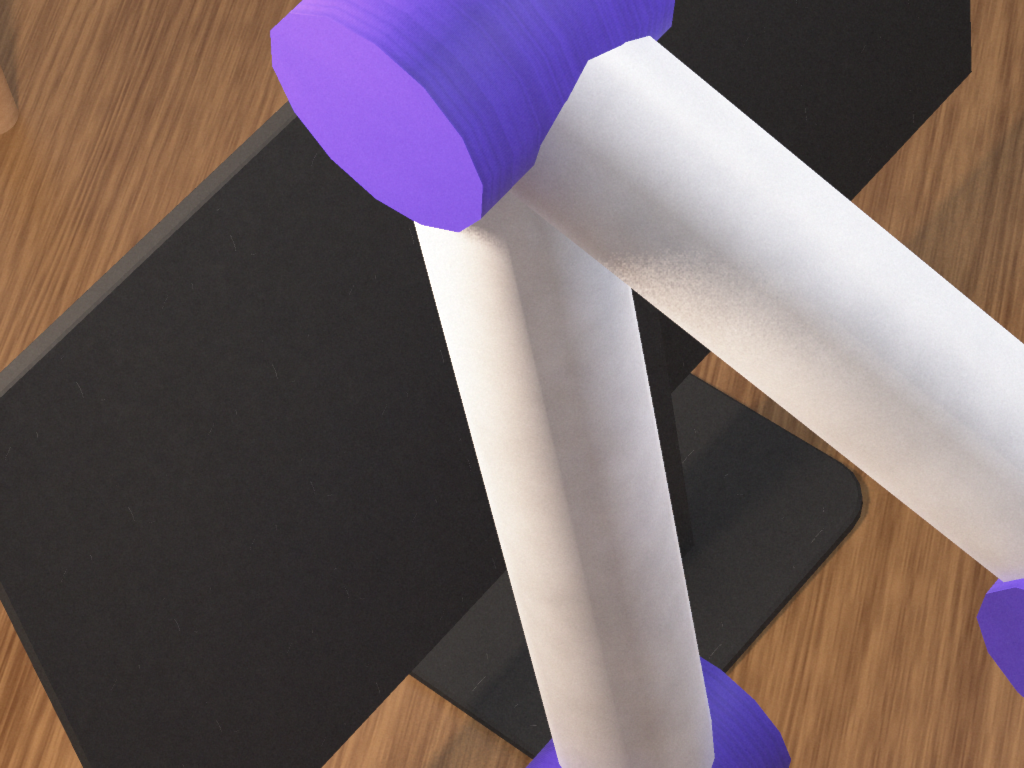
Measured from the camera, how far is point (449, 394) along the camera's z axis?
1359 mm

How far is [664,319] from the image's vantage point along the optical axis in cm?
148.5

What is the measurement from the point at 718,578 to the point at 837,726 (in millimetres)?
98

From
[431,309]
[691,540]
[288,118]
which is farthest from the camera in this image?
[691,540]

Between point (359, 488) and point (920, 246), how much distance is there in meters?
0.45

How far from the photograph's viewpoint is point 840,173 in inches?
61.35

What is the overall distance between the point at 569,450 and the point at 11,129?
838 millimetres

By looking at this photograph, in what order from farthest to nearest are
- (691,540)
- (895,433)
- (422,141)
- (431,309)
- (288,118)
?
(691,540) > (431,309) > (288,118) > (895,433) > (422,141)

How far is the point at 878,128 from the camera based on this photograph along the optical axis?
1568 mm

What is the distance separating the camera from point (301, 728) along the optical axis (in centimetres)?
140.0

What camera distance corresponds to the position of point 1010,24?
175.5cm

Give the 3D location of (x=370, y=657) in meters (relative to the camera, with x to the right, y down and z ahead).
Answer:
(-0.063, 0.123, 1.418)

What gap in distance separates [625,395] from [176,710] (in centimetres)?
34.6

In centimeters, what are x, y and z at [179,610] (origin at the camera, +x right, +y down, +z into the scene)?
(-13.4, 9.1, 127.1)

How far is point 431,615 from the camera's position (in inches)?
56.89

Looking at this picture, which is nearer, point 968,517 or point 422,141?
point 422,141

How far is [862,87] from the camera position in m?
1.53

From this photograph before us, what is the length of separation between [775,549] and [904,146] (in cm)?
27.2

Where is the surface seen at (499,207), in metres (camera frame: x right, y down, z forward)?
(-0.004, -0.053, 0.943)

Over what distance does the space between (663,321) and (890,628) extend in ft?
0.64

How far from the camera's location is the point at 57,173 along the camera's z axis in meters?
1.78

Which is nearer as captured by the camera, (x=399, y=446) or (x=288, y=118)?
(x=288, y=118)

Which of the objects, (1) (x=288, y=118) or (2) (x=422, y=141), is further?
(1) (x=288, y=118)
